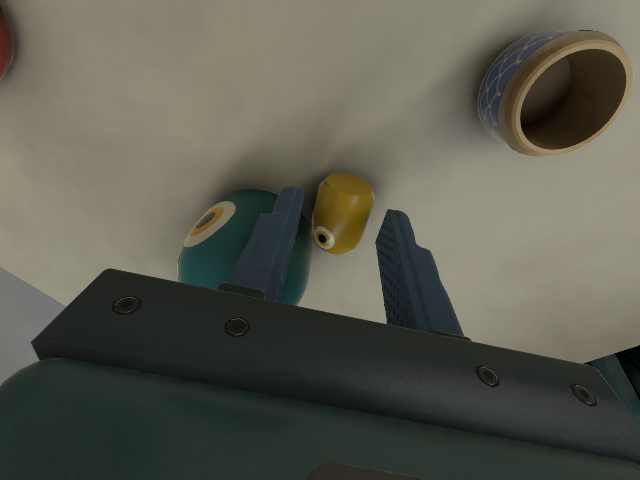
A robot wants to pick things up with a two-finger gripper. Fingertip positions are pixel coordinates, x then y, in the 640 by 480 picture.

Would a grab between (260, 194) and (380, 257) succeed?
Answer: No

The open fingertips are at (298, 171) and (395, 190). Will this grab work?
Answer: Yes

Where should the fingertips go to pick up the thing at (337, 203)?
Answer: [[307, 151], [365, 250]]

